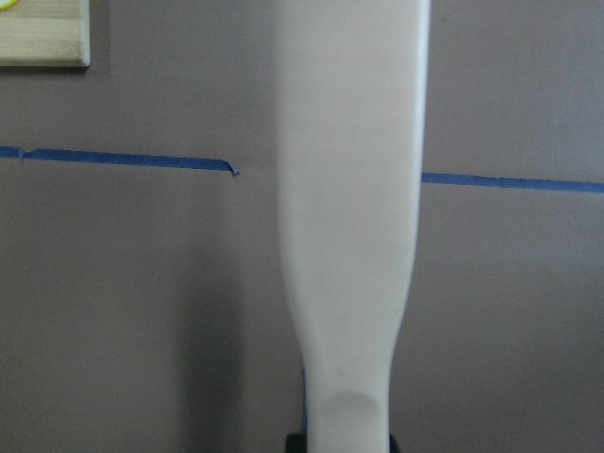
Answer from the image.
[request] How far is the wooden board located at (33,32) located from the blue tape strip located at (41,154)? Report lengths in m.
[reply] 0.104
